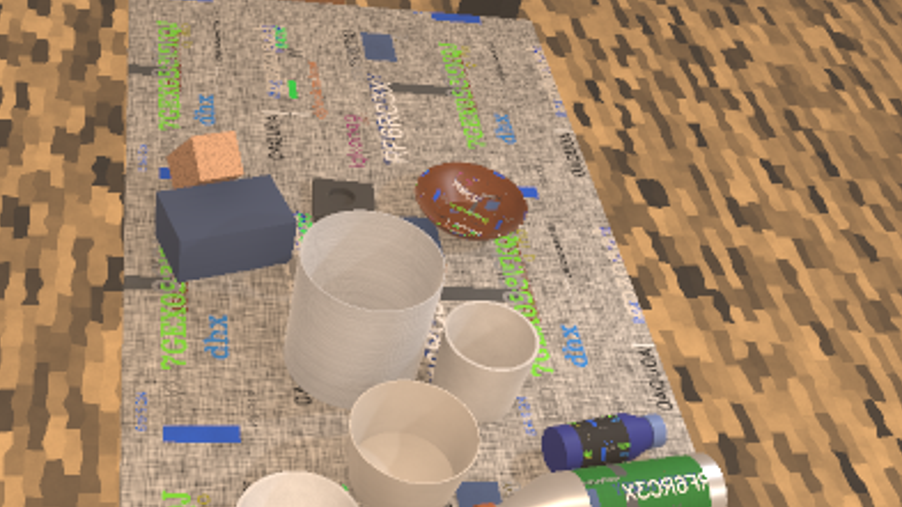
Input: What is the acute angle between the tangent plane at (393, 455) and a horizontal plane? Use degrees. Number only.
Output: 0
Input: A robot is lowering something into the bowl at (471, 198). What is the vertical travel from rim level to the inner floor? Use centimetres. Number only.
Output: 2.9
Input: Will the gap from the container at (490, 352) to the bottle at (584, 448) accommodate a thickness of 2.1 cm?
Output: Yes
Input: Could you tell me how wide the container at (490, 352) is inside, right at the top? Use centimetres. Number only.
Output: 7.7
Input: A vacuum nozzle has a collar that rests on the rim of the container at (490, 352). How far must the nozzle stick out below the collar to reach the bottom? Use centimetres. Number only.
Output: 7.1
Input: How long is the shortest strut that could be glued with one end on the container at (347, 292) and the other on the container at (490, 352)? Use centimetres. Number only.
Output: 1.0
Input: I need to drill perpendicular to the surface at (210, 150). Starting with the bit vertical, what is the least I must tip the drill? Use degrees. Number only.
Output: 42
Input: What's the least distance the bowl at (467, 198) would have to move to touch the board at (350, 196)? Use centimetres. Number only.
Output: 4.3
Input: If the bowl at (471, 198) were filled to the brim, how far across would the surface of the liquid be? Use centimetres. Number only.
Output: 11.4
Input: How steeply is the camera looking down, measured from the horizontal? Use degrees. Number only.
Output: 40
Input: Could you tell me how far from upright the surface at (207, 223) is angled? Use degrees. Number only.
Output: 89
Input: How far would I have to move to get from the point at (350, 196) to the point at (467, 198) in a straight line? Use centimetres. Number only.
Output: 12.4
